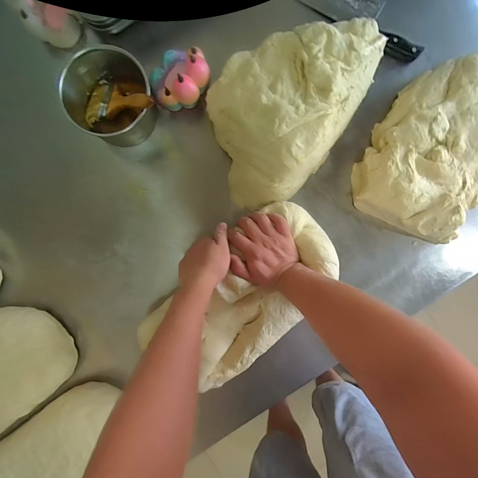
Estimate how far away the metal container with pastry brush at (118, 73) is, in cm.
49.8
